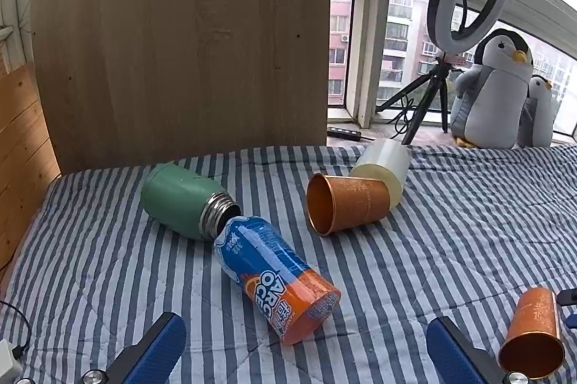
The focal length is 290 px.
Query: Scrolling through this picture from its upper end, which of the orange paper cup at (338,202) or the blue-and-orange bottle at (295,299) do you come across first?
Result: The orange paper cup
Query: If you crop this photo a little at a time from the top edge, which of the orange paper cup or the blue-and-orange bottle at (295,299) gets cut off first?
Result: The orange paper cup
